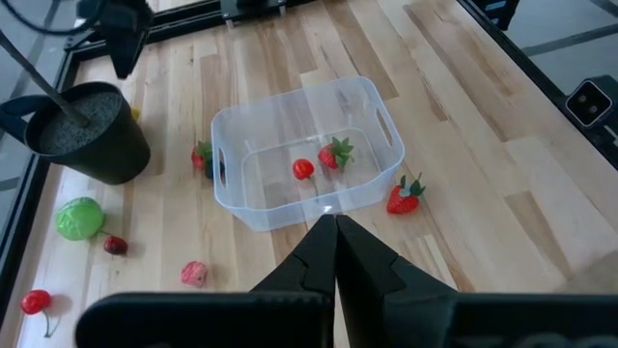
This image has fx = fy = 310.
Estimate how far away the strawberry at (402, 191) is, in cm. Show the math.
Actual size ≈ 2.7 cm
Endpoints: (394, 188), (417, 197)
Apparent size = √((417 - 394)² + (197 - 188)²) = 25 px
Depth = focal length × actual size / apparent size = 310 × 2.7 / 25 = 33.5 cm
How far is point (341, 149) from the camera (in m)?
0.398
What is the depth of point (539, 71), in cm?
44.0
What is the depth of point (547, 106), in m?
0.406
